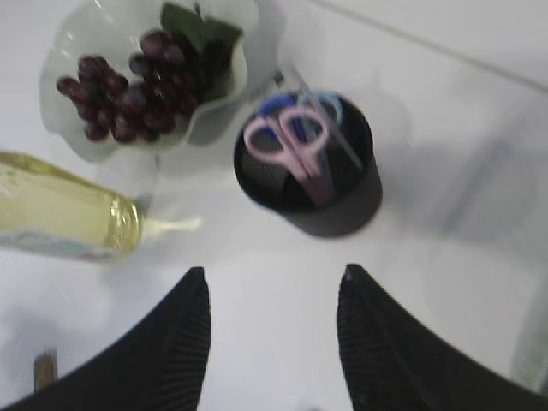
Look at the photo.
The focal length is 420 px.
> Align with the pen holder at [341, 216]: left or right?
Right
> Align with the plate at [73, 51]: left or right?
Left
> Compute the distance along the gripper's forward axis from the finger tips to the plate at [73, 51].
Approx. 0.356 meters
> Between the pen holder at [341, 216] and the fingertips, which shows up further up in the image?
The pen holder at [341, 216]
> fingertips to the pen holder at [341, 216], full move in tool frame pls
0.047 meters right, 0.053 meters down, 0.136 meters forward
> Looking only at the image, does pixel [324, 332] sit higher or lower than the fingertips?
Lower
